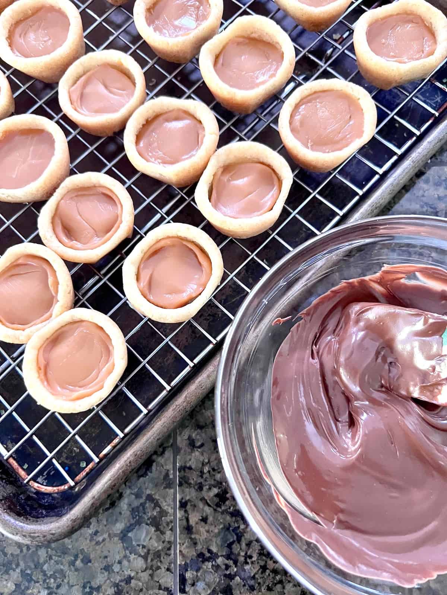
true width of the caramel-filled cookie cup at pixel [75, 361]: 4.6 cm
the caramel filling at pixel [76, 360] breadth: 3.4 cm
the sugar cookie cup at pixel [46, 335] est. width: 4.6 cm
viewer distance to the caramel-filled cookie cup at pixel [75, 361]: 32.6 cm
